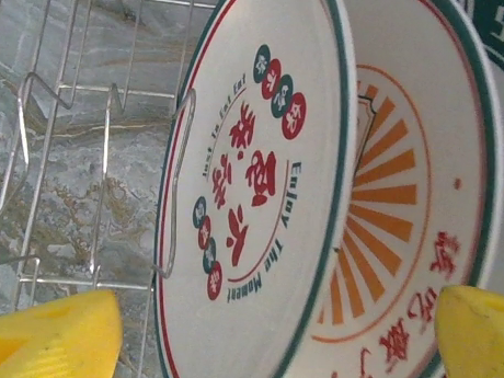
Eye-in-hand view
The dish rack near (25, 168) is out of line with the gripper, and to fix that it must be moved in the image to the right.
Moving the plate near (286, 7) over to the dish rack near (25, 168) requires a horizontal shift in the frame to the left.
Vertical direction of the dish rack near (25, 168) from the plate near (286, 7) in the frame: down
With the plate near (286, 7) as reference, camera depth of the dish rack near (25, 168): farther.
